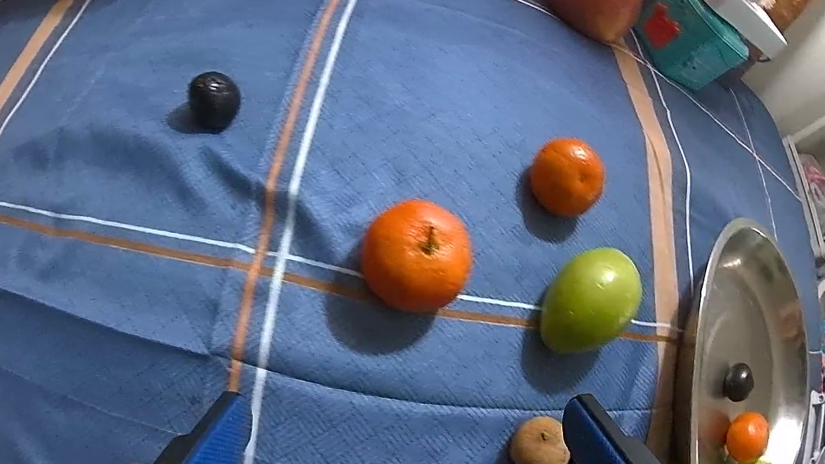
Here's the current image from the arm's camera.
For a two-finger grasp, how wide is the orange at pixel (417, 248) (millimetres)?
37 millimetres

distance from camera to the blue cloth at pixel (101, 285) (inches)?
4.7 inches

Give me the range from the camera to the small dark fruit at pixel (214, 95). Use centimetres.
13.0 centimetres

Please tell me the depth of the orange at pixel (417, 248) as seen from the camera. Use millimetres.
122 millimetres

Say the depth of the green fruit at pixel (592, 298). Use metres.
0.135 metres

